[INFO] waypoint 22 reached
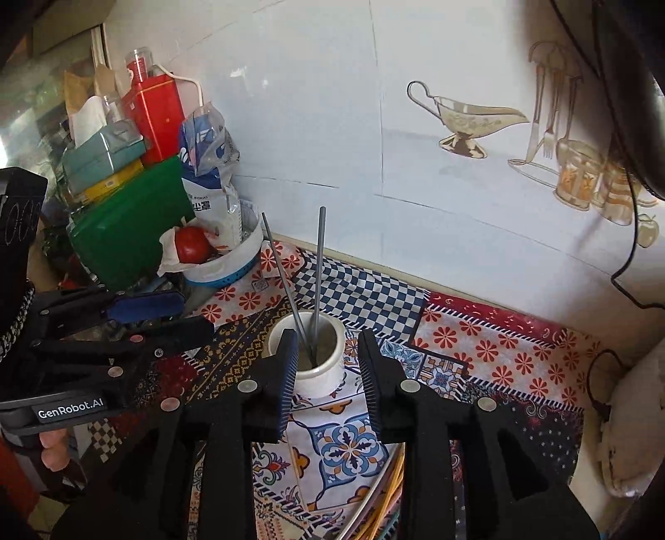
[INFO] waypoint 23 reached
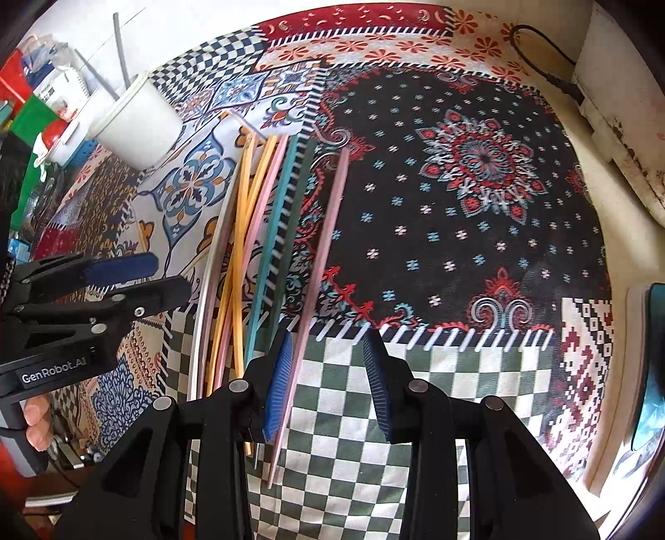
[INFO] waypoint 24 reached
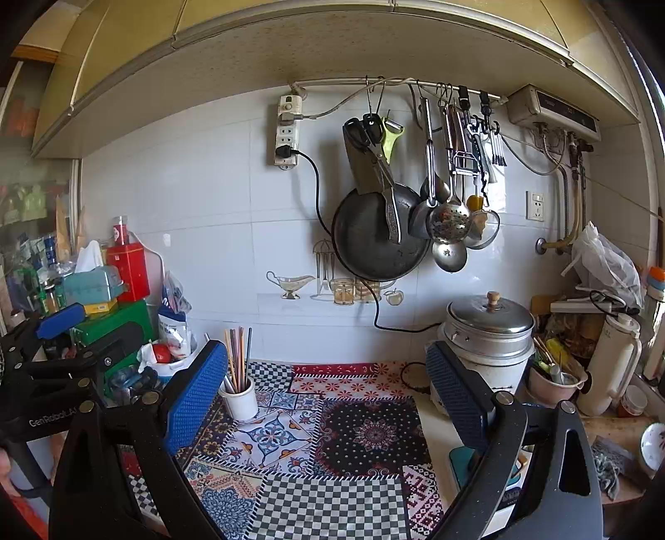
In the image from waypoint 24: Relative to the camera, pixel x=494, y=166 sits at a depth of 553 mm.
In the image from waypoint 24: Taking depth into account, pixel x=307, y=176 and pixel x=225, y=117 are 313 mm apart.
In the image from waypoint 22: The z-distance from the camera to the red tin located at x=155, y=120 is 361 mm.
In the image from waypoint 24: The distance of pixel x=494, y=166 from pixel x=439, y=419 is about 690 mm.
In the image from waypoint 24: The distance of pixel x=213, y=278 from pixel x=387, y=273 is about 494 mm.
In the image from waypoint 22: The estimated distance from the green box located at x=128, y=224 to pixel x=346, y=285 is 444 mm.
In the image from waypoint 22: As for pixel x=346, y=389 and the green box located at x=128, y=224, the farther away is the green box located at x=128, y=224.
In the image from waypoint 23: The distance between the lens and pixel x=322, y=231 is 153 mm.
